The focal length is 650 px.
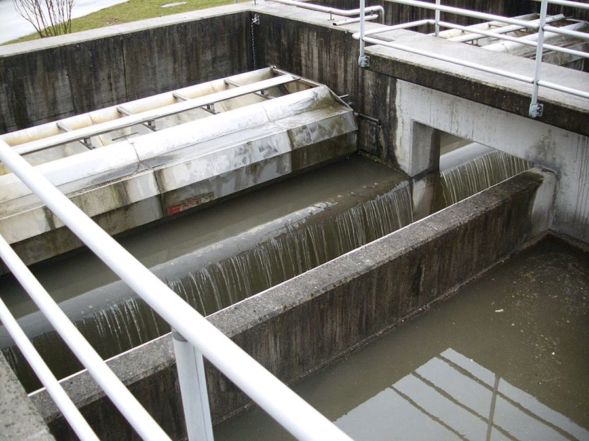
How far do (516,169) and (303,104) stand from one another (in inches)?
128

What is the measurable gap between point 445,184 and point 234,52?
351 cm

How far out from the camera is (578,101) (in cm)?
545

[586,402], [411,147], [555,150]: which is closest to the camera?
[586,402]

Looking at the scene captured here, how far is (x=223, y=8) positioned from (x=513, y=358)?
6.36 metres

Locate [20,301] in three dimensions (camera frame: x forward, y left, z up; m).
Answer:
(5.92, 2.48, -0.74)

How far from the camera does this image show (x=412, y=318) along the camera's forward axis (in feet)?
18.6

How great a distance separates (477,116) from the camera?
6.83 metres

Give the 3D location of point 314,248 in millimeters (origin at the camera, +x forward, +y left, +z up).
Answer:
(6891, -207, -301)

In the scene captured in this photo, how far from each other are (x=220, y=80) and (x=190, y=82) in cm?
71

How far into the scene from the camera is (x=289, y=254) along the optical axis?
6.77m

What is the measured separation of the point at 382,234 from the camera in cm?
742

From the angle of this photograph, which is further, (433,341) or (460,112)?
(460,112)

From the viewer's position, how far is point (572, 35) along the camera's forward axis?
5.12m

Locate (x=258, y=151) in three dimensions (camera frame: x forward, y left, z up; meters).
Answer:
(7.26, 0.40, 0.77)

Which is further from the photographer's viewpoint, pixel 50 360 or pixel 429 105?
pixel 429 105

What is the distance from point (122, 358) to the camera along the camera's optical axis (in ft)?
13.9

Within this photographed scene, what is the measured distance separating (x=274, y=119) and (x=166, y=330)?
290cm

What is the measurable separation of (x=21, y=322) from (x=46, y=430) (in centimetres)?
400

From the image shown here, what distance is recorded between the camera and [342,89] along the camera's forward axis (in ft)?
27.3

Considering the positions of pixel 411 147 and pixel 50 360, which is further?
pixel 411 147

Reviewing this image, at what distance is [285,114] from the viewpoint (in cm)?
777

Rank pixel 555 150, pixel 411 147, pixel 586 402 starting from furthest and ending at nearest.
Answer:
pixel 411 147 > pixel 555 150 > pixel 586 402
